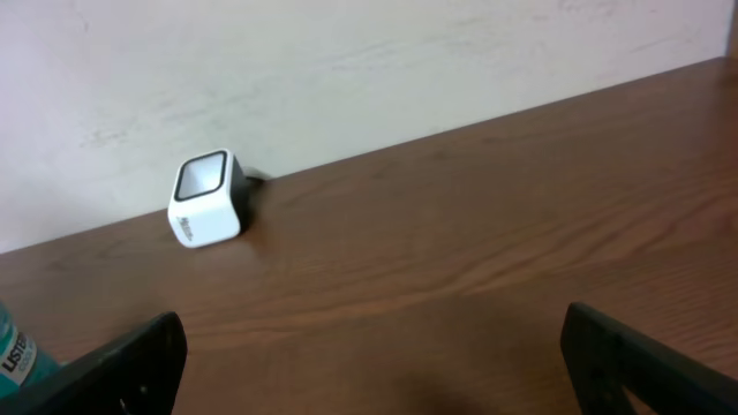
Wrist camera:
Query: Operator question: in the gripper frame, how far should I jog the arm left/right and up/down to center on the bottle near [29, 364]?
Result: left 0.251 m, then down 0.152 m
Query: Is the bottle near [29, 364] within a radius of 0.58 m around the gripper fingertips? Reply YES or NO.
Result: YES
